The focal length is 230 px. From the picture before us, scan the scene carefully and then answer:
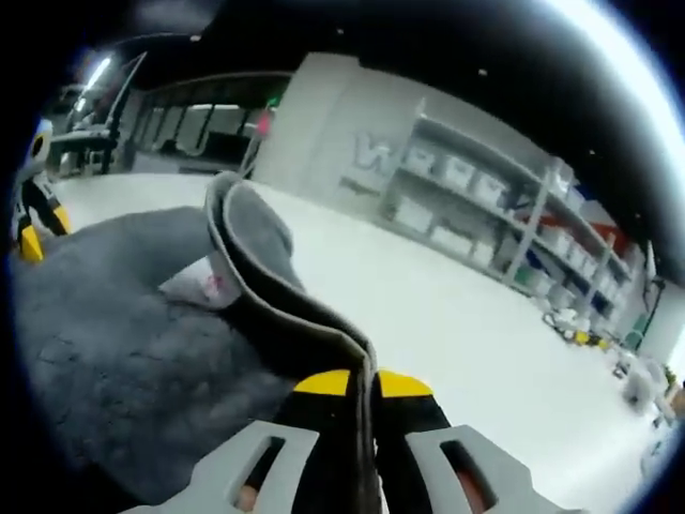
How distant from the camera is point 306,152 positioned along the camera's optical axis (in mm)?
2345

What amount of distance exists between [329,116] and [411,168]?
1.200m

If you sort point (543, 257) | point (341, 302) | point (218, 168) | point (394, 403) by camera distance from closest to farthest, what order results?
1. point (394, 403)
2. point (341, 302)
3. point (218, 168)
4. point (543, 257)

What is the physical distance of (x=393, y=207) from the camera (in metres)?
2.296

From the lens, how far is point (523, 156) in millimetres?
2084

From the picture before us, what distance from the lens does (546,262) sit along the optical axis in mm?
2442

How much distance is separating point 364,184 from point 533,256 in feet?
8.212

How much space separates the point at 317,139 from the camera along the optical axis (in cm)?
229.5

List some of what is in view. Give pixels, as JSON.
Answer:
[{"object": "small pale label", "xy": [209, 287]}]

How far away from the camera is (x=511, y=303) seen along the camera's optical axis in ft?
1.933

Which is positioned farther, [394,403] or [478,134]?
[478,134]

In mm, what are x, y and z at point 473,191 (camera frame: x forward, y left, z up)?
(1825, -1076, 695)

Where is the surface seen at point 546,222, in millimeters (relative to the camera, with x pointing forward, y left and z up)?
(2224, -2534, 594)

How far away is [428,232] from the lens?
7.432 ft

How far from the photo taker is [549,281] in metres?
2.015

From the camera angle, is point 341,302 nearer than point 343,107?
Yes

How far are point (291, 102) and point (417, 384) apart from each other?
2994mm

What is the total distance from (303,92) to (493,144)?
2395 mm
